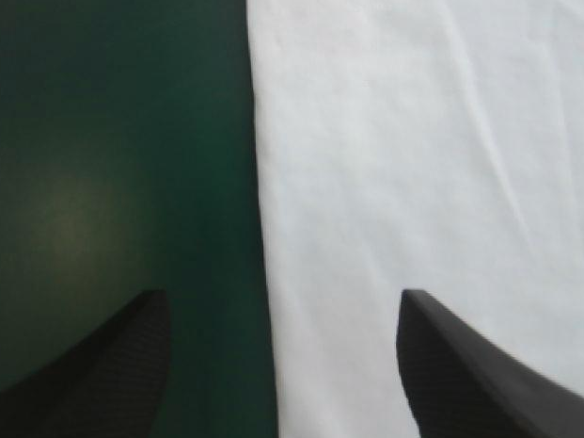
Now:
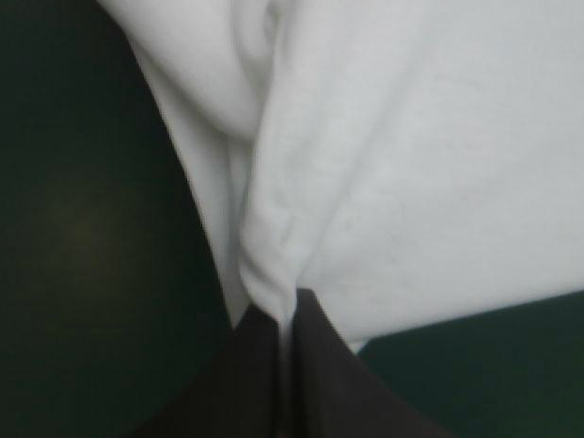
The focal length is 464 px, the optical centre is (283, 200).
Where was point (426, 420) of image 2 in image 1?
on the gripper
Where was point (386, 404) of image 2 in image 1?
on the gripper
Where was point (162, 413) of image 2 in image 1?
on the gripper
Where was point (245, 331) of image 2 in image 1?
on the gripper
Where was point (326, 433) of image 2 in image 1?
on the gripper
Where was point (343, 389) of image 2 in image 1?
on the gripper
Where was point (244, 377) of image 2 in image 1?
on the gripper
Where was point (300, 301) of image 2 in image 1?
on the gripper
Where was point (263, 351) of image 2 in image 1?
on the gripper
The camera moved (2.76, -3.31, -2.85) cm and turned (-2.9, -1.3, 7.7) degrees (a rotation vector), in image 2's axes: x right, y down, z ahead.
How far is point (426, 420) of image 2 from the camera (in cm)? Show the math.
Same point in image 1: it moves with the camera, so can't triangulate
Estimated depth ~ 6.6 cm
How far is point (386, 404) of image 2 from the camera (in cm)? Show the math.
Same point in image 1: it moves with the camera, so can't triangulate
Estimated depth ~ 7.0 cm
